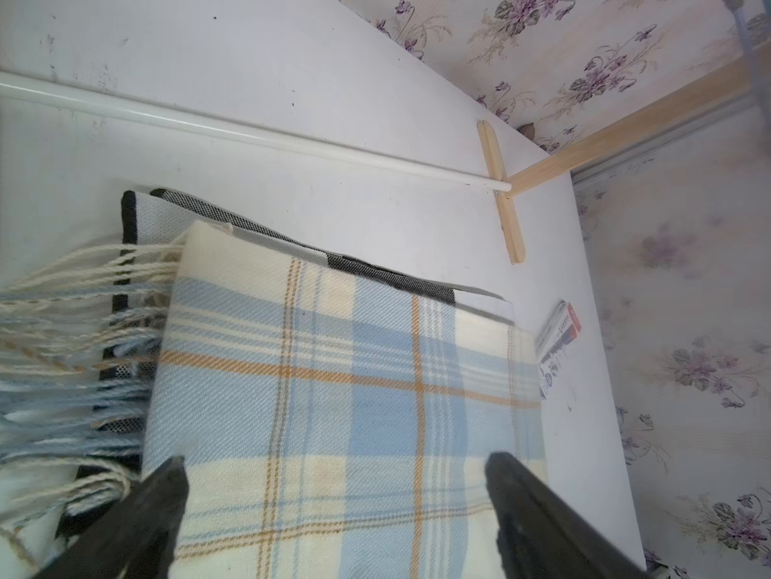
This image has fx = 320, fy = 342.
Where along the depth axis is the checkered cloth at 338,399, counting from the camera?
25.8 cm

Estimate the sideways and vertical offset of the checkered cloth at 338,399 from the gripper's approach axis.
left 0.2 cm; down 10.4 cm

